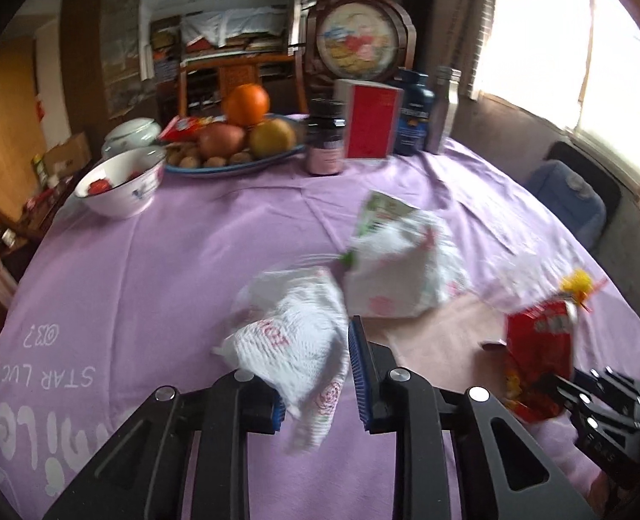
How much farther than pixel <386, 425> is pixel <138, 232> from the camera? About 8.3 inches
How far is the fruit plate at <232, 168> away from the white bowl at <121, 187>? About 6.6 inches
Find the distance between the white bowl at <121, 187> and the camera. About 9.7 inches
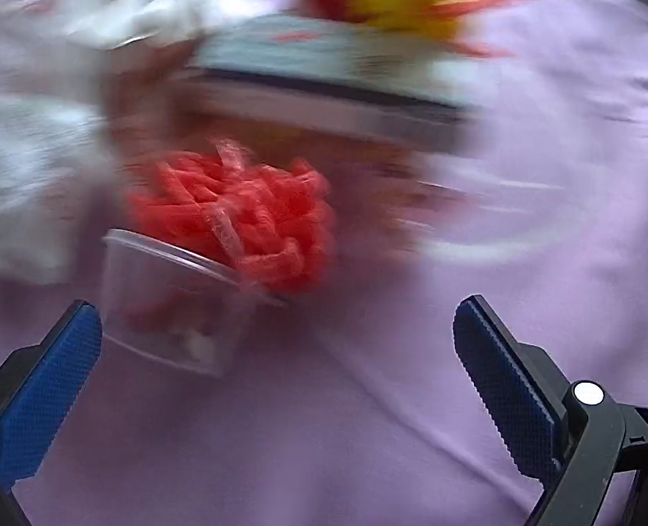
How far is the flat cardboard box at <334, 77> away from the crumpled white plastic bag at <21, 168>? About 5.2 inches
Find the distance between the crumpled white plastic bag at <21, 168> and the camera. About 5.6 inches
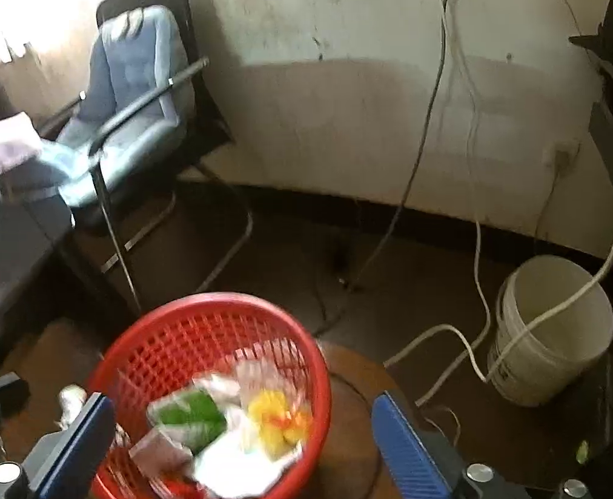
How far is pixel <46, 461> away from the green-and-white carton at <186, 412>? About 10.7 inches
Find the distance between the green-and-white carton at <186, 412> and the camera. About 12.1 inches
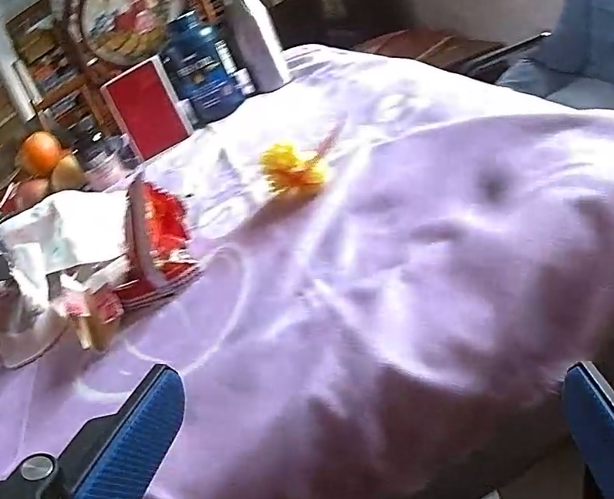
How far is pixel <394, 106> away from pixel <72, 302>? About 13.6 inches
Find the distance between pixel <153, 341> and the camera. About 12.2 inches
